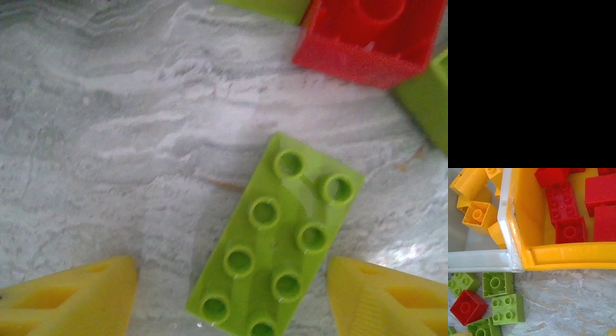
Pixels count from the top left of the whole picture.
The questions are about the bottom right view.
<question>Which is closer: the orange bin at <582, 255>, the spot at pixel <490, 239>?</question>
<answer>The orange bin at <582, 255> is the nearer one.</answer>
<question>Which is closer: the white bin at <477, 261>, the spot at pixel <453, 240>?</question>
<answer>The white bin at <477, 261> is the nearer one.</answer>
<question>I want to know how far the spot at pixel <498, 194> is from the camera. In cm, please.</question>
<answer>It's roughly 28.4 cm from the lens.</answer>
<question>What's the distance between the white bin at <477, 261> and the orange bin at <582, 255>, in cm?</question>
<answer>Around 12.2 cm, point to point.</answer>
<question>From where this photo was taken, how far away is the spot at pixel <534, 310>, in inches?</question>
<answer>Roughly 10.0 in from the viewpoint.</answer>
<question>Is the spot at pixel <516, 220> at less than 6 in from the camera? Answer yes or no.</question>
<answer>No.</answer>
